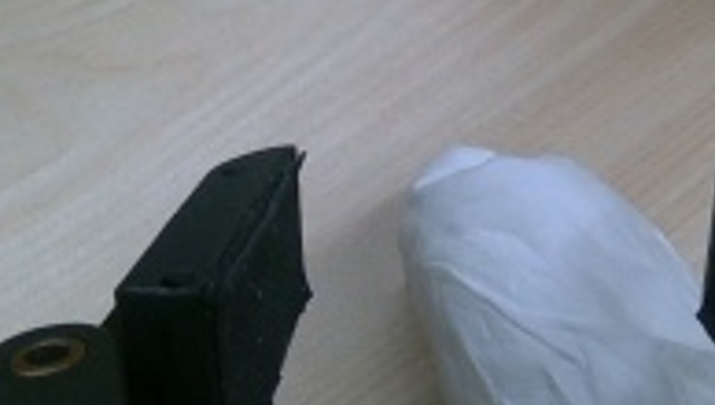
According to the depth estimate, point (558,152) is 0.16 metres from the camera.
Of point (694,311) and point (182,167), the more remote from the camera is point (182,167).
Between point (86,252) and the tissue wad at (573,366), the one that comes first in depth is the tissue wad at (573,366).
